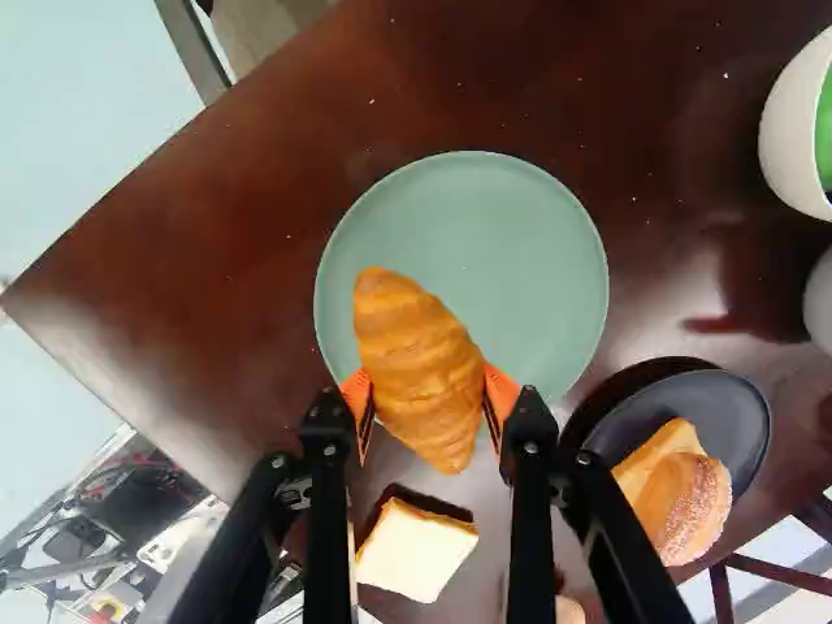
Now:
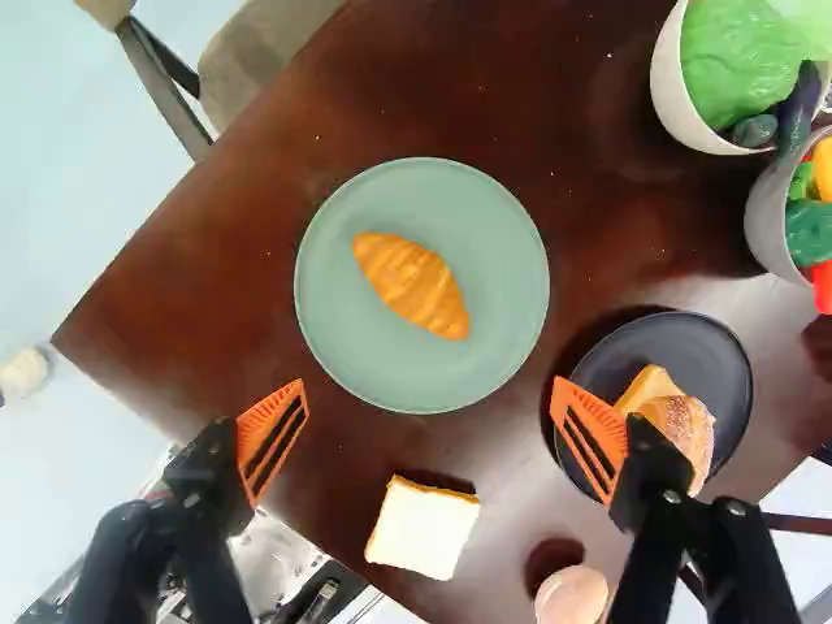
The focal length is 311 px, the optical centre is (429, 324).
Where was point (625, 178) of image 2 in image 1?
[707, 219]
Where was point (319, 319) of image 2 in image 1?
[338, 324]
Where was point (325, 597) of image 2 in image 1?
[286, 578]
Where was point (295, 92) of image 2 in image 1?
[352, 37]
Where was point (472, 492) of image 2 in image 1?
[469, 520]
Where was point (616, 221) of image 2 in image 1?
[685, 264]
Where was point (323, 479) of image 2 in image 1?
hidden
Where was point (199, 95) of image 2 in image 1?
[211, 10]
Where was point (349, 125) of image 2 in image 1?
[412, 94]
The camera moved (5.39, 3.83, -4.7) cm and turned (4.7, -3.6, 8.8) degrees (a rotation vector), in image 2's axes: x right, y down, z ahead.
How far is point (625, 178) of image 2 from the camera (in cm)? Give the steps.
Same point in image 1: (707, 219)
Lens distortion: small
With the camera's turn undone = (707, 219) rotated by (-4.7, 3.6, -8.8) degrees = (716, 198)
Disparity in x = 716 - 625 = 91 px
Pixels from centre = 716 - 429 = 287 px
Depth = (focal length × move right - pixels from centre × move ahead) / disparity = (311 × 5.39 - 287 × (-4.7)) / 91 = (1676.29 - (-1348.9)) / 91 = 3025.19 / 91 = 33.2 cm
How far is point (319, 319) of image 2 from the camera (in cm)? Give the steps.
Same point in image 1: (338, 324)
Lens distortion: small
With the camera's turn undone = (338, 324) rotated by (-4.7, 3.6, -8.8) degrees = (361, 362)
Disparity in y = 362 - 319 = 43 px
Pixels from centre = 362 - 324 = 38 px
Depth = (focal length × move down - pixels from centre × move ahead) / disparity = (311 × 3.83 - 38 × (-4.7)) / 43 = (1191.13 - (-178.6)) / 43 = 1369.73 / 43 = 31.9 cm
